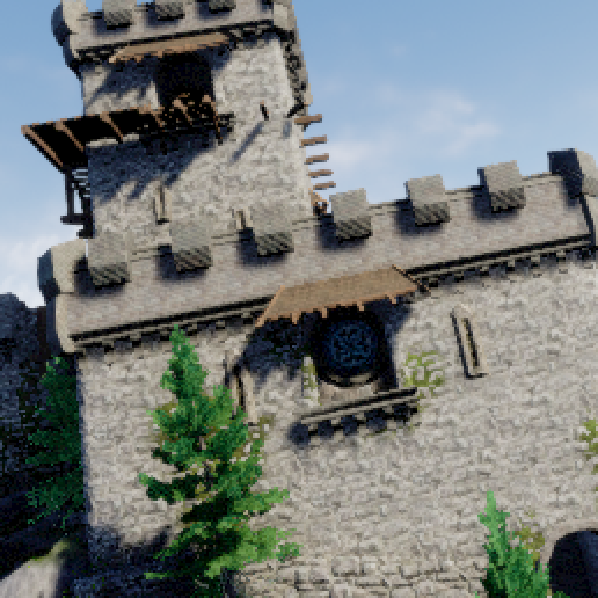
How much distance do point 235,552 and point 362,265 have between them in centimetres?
1107

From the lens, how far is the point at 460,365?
2670 cm

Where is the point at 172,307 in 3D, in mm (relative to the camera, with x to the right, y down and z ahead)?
(-4350, 231, 28317)

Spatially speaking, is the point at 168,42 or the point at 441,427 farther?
the point at 168,42

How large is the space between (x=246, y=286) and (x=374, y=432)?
711 cm

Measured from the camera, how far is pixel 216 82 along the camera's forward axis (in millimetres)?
37166

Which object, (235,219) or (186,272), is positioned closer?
(186,272)

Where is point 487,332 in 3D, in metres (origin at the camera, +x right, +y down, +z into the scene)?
(7.12, 1.24, 26.87)

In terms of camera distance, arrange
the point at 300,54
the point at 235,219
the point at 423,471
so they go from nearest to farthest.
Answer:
the point at 423,471 < the point at 235,219 < the point at 300,54

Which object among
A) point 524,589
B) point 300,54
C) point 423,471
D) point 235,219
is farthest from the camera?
point 300,54

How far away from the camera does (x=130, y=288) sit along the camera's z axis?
28.7 metres

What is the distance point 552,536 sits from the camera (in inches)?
969

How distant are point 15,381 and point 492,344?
27.3 m

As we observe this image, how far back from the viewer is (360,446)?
26455 mm

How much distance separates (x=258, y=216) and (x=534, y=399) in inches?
481

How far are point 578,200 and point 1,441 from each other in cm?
3173

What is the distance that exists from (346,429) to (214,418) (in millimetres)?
5312

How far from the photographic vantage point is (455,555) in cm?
2505

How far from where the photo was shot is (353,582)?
24.8 metres

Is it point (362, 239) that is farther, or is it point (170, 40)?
point (170, 40)

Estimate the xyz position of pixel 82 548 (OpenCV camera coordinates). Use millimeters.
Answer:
(-7064, 8414, 27472)

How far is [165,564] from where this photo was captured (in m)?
26.0

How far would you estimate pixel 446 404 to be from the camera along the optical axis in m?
26.4
